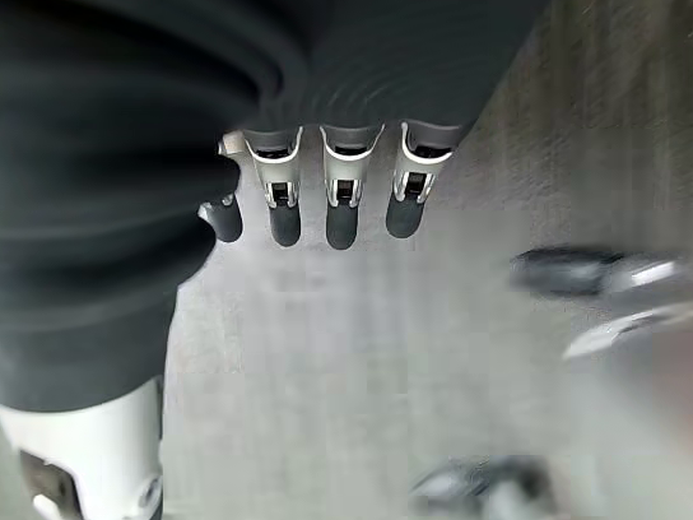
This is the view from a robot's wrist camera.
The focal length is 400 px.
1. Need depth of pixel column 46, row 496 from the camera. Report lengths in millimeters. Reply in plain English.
Roughly 63 mm.
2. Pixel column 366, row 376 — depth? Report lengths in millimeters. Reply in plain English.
I'd say 720 mm.
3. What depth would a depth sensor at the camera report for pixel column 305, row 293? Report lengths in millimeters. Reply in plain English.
Roughly 733 mm.
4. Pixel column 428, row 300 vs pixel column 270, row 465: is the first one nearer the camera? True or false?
true
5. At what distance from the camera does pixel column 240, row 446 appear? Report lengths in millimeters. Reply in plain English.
814 mm from the camera.
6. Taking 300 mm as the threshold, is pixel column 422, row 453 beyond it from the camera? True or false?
true
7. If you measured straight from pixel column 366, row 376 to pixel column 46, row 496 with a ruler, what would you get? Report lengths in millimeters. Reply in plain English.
About 685 mm, straight-line.
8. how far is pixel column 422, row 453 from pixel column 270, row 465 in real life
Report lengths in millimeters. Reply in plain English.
Best guess: 317 mm.
